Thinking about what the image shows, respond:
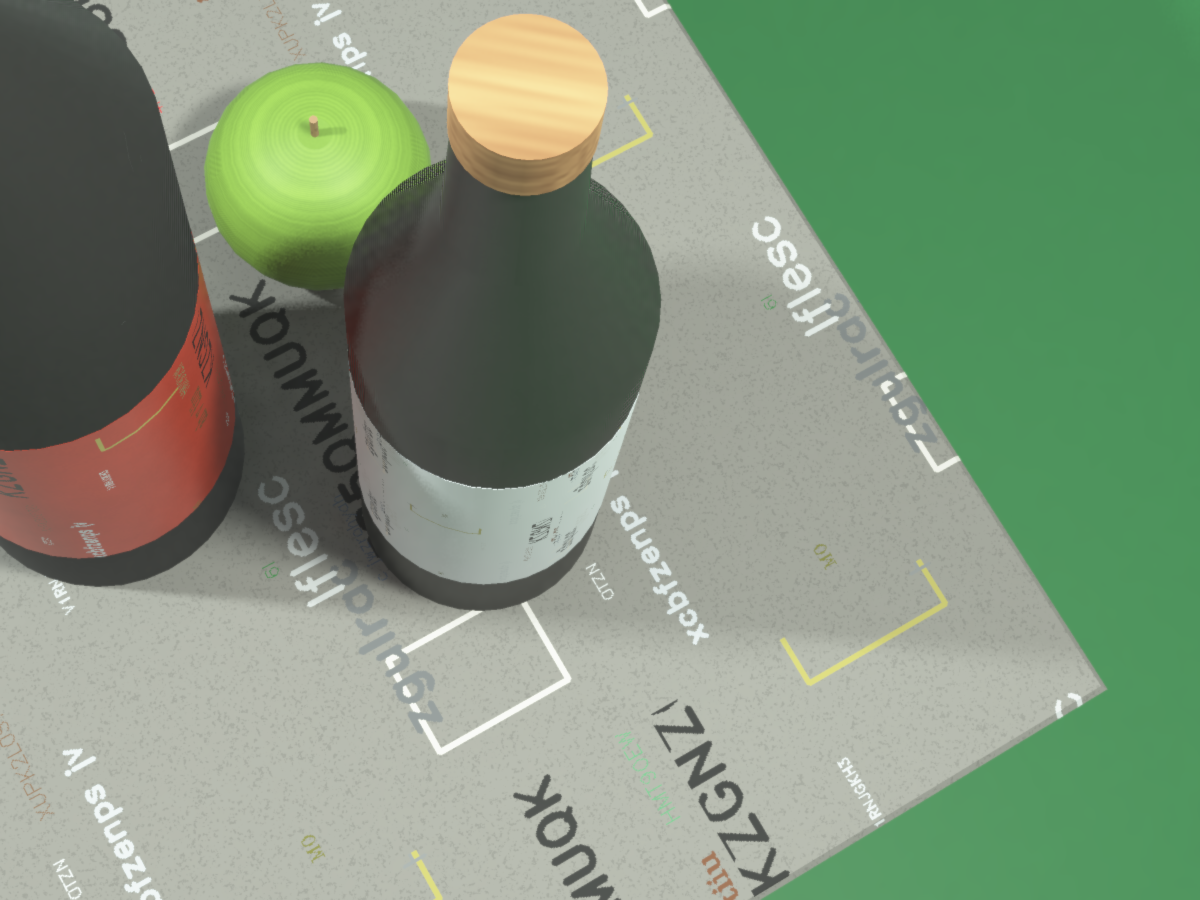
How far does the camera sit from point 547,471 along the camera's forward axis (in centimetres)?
52.9

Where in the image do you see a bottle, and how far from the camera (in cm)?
(498, 329), 47.0 cm

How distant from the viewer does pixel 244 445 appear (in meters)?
0.689

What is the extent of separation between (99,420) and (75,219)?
89mm

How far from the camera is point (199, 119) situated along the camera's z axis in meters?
0.718

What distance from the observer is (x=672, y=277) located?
717mm

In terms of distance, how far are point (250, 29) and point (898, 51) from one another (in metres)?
0.890

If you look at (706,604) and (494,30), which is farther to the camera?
(706,604)

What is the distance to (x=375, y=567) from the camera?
68.1cm

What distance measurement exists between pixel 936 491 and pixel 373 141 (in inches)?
8.48

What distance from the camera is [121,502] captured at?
1.931 ft

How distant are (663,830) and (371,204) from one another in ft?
0.699

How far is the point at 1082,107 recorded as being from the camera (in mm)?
1542

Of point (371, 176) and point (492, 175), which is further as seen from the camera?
point (371, 176)

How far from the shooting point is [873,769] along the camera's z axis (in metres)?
0.677

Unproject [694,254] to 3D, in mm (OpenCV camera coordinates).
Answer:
(32, -66, 720)

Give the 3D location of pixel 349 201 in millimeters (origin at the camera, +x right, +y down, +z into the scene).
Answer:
(-76, -75, 650)

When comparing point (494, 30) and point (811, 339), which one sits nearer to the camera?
point (494, 30)
